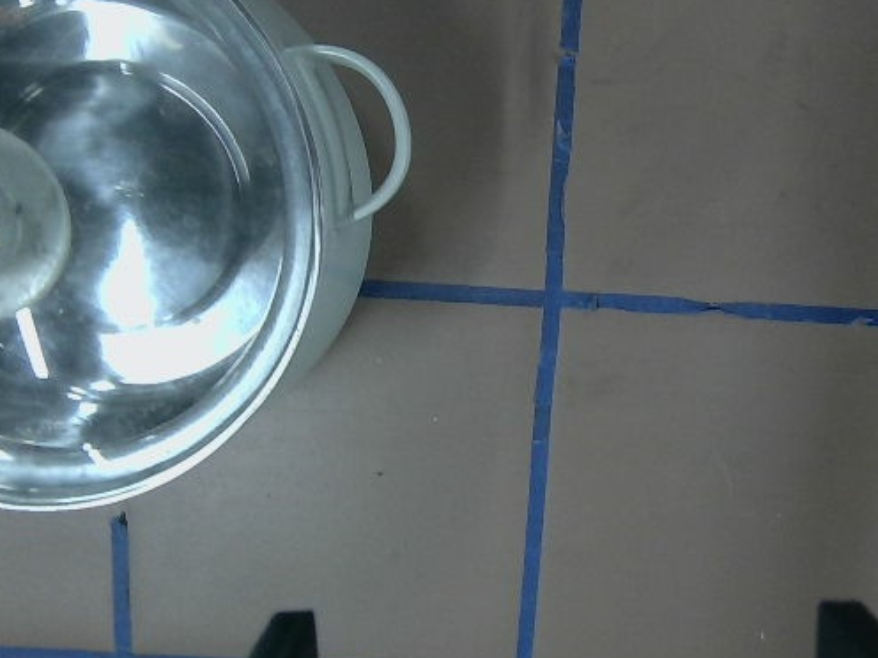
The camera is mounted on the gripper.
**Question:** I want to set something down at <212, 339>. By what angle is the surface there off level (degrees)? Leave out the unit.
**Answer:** 53

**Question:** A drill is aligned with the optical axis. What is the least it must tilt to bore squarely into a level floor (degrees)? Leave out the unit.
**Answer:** 12

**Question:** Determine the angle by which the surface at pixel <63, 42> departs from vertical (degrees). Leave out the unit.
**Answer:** 39

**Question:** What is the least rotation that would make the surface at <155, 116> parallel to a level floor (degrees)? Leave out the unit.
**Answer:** 8

